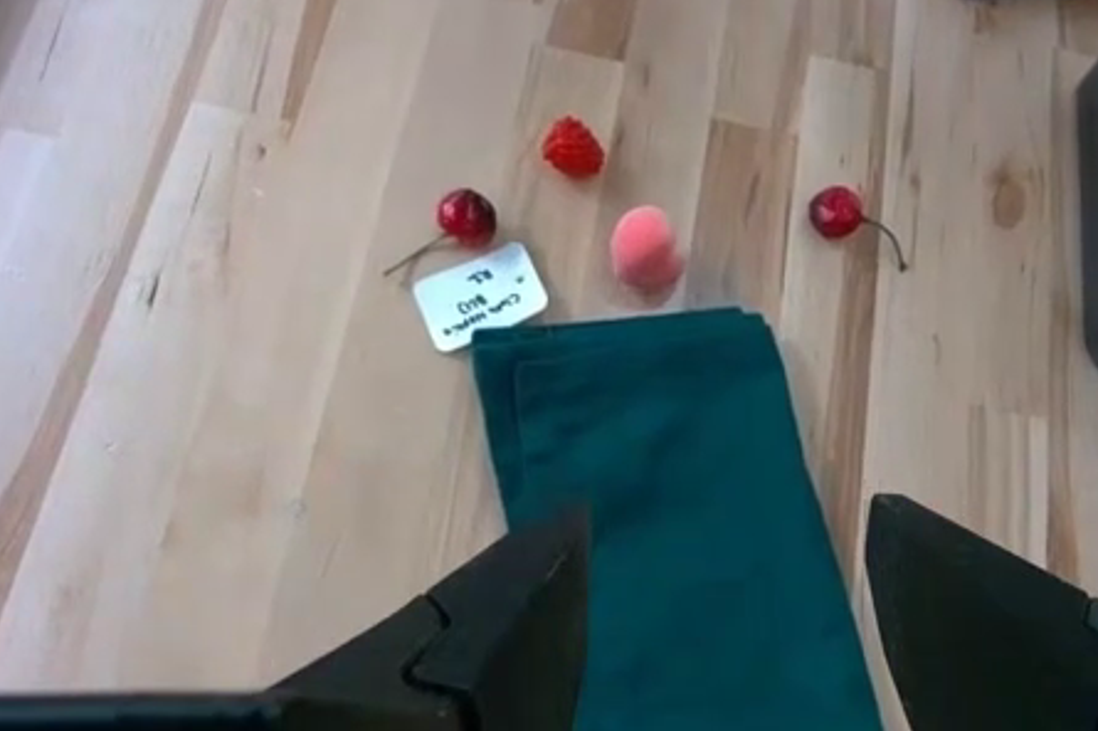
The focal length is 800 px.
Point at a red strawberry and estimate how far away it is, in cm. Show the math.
Position in the image: (573, 146)
Edges: (550, 128), (596, 174)
Size in the image = √((596 - 550)² + (174 - 128)²) = 65 px
Physical size ≈ 2.7 cm
Depth = focal length × physical size / size in the image = 800 × 2.7 / 65 = 33.2 cm
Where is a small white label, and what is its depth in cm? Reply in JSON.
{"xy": [482, 297], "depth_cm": 33.5}
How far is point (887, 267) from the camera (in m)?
0.375
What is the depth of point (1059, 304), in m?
0.386
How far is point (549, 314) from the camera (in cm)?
34.1
